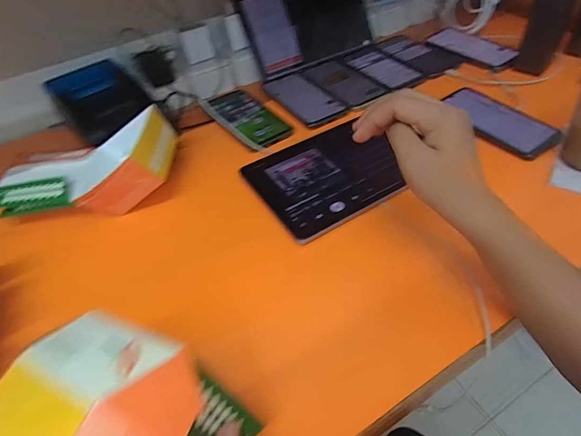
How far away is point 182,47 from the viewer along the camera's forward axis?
0.662 metres

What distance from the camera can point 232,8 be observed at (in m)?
0.660

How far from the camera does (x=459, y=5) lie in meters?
0.754

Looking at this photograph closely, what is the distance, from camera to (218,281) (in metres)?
0.431

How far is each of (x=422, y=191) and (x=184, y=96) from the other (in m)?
0.496

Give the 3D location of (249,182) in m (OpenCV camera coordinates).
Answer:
(-0.051, -0.045, 0.495)

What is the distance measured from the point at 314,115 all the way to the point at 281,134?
7.2 cm

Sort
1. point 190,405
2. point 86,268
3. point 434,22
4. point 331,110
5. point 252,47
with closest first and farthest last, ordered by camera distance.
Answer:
1. point 190,405
2. point 86,268
3. point 331,110
4. point 252,47
5. point 434,22

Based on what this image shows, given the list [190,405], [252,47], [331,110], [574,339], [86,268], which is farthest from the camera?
[252,47]

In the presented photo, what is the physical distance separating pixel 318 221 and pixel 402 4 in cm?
56.9

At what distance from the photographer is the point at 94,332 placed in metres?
0.240

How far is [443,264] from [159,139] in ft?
1.202

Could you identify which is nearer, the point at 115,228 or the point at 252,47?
the point at 115,228

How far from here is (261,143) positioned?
559mm

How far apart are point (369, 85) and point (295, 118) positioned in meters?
0.151

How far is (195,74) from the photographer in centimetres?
67.8

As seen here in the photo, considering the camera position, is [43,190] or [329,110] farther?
[329,110]

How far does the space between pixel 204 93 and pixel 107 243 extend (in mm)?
331

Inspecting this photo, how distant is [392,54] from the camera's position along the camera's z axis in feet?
2.306

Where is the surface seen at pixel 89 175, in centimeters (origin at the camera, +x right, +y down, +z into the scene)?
(-26.4, -5.4, 52.8)

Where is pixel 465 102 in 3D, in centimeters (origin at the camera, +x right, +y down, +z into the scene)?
(26.8, -17.5, 55.2)

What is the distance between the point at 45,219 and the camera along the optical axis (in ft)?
1.635

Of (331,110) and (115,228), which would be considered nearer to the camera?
(115,228)
